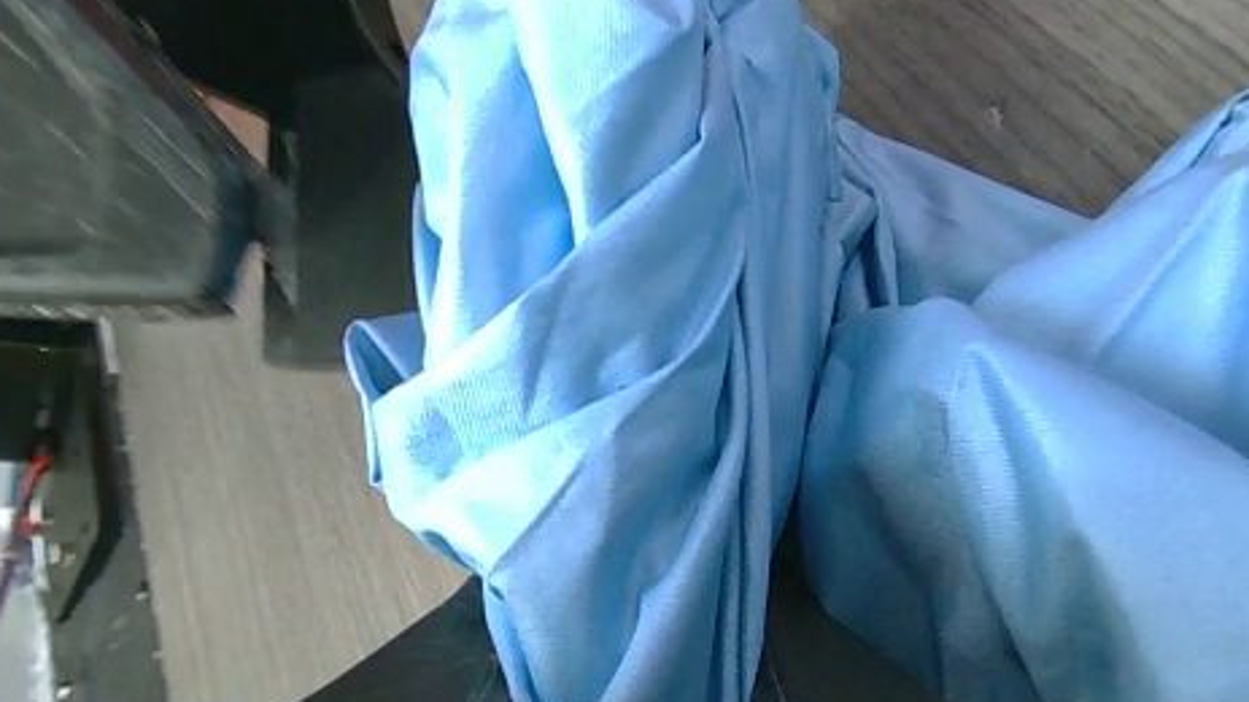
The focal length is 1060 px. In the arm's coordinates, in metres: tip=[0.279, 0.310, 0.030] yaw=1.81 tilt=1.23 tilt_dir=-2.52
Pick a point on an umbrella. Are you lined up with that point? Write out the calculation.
Umbrella: at (619, 282)
Spot straight below the gripper: (746, 547)
Gap right in the image ≈ 0.044 m, after correcting for the viewing angle (in raw pixels, the point is left of the landing spot)
Gap up in the image ≈ 0.017 m
Image right, in the arm's axes = (cos(yaw), sin(yaw)) = (cos(1.81), sin(1.81)) = (-0.237, 0.972)
Image up, in the arm's axes = (-sin(yaw), cos(yaw)) = (-0.972, -0.237)
Move = gap right × image right + gap up × image up = 0.044 × (-0.237, 0.972) + 0.017 × (-0.972, -0.237) = (-0.027, 0.039) m
Goal = tip + move = (0.279, 0.310) + (-0.027, 0.039) = (0.252, 0.349) m
Distance to move = √((-0.027)² + 0.039²) = 0.047 m
Lined up (within 0.02 m)? 0.047 ≥ 0.02, so no
